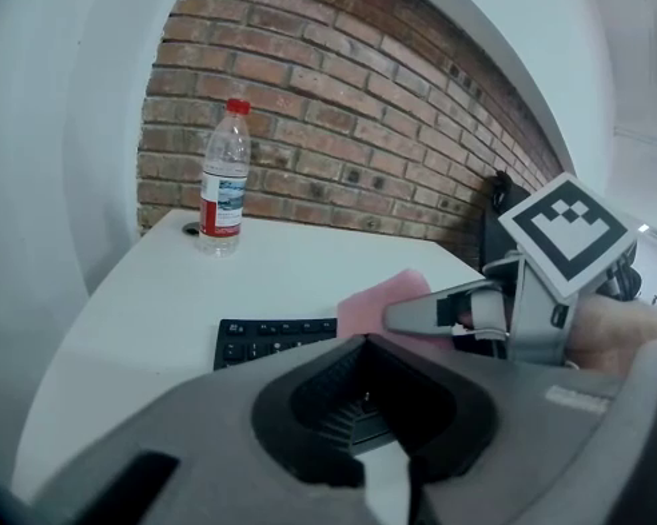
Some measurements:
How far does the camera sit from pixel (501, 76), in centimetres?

38

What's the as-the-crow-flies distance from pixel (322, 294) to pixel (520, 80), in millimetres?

908

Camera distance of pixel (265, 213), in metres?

0.48

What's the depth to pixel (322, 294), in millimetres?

297

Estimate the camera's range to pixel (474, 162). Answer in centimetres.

56

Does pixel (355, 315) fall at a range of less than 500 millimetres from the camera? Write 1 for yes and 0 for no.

1

